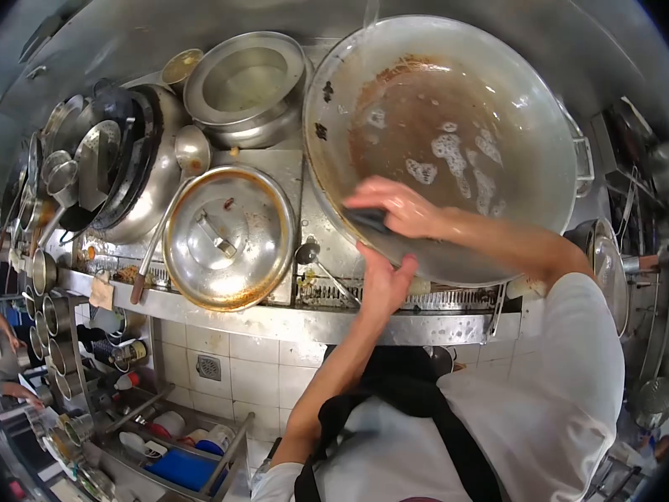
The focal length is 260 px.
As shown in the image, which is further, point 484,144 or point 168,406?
point 168,406

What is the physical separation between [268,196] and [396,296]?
0.396 m

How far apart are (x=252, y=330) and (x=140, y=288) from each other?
349 millimetres

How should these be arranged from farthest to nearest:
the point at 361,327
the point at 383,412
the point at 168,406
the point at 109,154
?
the point at 168,406, the point at 109,154, the point at 361,327, the point at 383,412

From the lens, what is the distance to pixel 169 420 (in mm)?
1027

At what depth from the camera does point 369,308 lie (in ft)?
1.181

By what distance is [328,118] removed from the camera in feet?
1.405

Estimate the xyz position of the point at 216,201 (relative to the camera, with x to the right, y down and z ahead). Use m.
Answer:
(-0.292, -0.121, 0.584)

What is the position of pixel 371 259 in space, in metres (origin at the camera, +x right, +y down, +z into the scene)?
(0.055, 0.013, 0.381)

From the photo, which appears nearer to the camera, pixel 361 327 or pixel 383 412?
pixel 383 412

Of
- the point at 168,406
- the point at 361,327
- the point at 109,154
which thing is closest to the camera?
the point at 361,327

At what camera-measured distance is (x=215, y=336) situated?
1358 mm

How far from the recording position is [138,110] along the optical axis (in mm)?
505

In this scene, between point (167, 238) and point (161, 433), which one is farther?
point (161, 433)

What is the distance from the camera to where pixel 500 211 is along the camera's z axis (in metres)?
0.474

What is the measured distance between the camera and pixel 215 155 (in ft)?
2.084

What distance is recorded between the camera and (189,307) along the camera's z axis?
0.579m

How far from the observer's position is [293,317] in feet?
1.954

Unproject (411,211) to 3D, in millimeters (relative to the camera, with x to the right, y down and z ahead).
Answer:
(113, -57, 362)

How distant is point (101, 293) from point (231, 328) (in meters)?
0.481

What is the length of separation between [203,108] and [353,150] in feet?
1.343

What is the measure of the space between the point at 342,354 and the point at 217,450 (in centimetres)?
122.9

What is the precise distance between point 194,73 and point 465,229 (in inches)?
29.68
